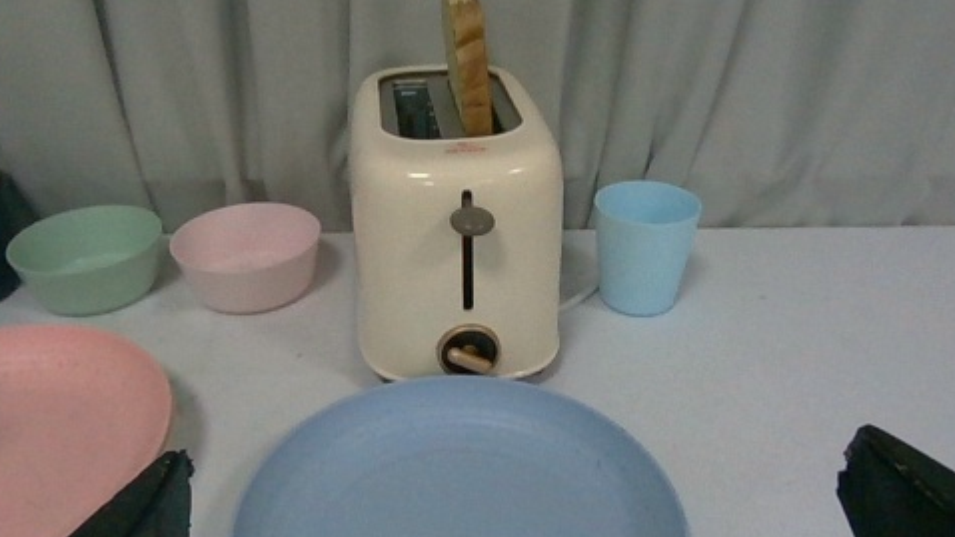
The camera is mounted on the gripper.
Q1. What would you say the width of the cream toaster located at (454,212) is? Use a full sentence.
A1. The breadth of the cream toaster located at (454,212) is about 125mm.

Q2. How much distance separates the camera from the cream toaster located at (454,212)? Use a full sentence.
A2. From where the picture was taken, the cream toaster located at (454,212) is about 445mm away.

